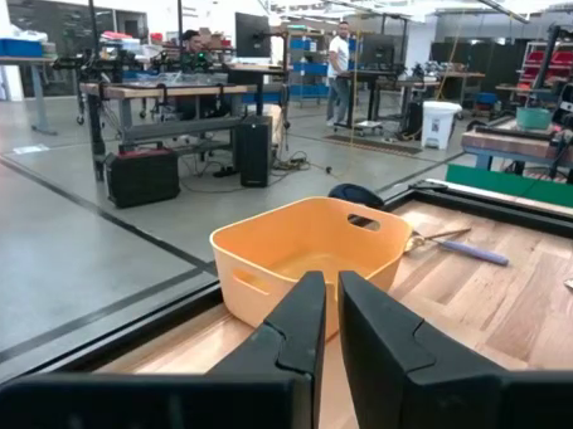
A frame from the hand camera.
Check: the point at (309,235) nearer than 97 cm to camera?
Yes.

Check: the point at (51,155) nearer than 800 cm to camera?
Yes.

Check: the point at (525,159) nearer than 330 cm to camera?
Yes.

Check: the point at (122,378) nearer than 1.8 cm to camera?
No.

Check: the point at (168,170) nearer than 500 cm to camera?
Yes.

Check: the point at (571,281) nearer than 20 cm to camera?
No.

